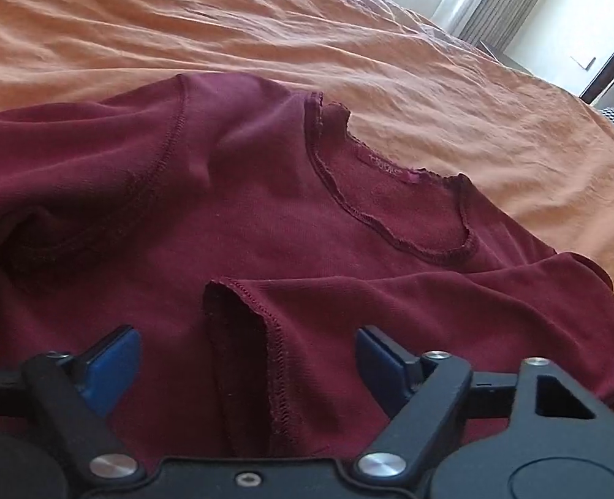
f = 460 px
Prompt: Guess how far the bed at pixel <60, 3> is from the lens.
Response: roughly 300 mm

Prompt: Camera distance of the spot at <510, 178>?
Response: roughly 465 mm

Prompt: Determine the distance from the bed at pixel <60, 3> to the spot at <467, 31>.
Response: roughly 2614 mm

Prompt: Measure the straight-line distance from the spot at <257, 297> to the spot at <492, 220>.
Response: roughly 261 mm

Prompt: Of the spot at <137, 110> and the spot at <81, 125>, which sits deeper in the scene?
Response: the spot at <137, 110>

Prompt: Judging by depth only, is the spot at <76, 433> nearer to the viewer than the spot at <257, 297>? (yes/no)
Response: yes

